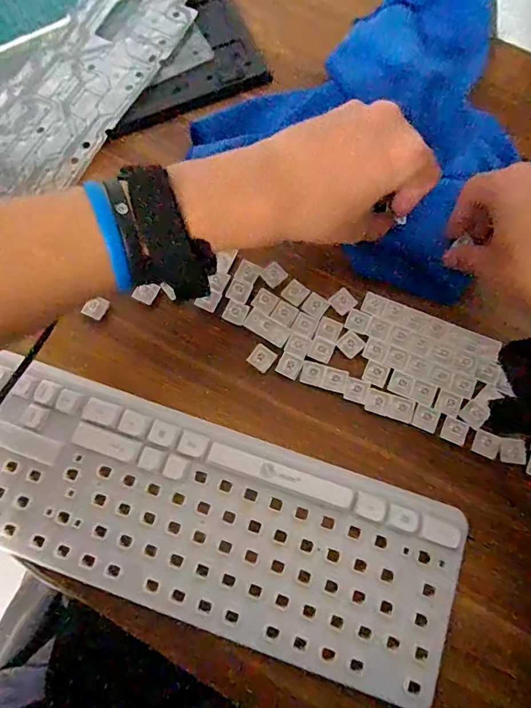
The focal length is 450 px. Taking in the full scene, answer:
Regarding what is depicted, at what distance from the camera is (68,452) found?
0.331 m

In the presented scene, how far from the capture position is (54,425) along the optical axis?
336 mm

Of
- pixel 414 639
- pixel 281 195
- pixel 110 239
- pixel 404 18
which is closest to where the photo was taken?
pixel 110 239

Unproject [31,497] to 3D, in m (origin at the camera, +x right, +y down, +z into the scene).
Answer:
(-0.169, 0.104, 0.325)

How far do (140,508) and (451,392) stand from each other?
245 mm

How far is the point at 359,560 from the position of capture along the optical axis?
308 millimetres

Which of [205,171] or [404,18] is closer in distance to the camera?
[205,171]

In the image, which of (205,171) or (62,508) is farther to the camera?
(62,508)

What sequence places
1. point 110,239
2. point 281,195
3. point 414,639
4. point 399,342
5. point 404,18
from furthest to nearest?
point 404,18
point 399,342
point 414,639
point 281,195
point 110,239

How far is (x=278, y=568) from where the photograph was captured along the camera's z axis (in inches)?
12.11

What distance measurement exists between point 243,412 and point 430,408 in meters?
0.142

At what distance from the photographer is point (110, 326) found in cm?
36.6

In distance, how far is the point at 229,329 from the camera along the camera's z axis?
1.175 ft

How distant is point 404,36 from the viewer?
39.0cm

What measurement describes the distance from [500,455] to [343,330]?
0.482ft

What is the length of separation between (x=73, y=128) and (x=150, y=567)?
370 millimetres

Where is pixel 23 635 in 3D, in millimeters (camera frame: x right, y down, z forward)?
(-228, 265, 422)

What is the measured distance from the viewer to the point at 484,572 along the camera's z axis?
1.010ft

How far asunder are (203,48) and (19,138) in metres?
0.190

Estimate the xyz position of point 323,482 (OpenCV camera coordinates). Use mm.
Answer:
(41, 92, 319)

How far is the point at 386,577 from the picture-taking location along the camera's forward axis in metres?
0.305

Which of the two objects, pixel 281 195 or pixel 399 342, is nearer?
pixel 281 195

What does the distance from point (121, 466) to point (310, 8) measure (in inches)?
18.74
